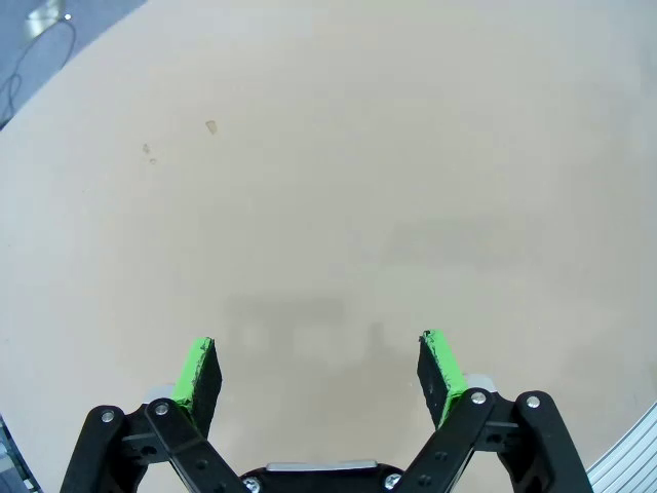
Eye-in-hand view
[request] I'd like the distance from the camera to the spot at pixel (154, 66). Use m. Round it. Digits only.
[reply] 0.28
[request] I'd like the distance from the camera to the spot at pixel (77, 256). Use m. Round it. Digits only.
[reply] 0.27
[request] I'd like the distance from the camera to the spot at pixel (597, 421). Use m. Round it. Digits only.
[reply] 0.23
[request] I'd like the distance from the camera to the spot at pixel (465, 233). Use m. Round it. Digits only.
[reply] 0.25
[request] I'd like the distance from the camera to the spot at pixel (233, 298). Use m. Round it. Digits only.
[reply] 0.26
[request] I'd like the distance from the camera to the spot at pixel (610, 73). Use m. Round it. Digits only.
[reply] 0.25
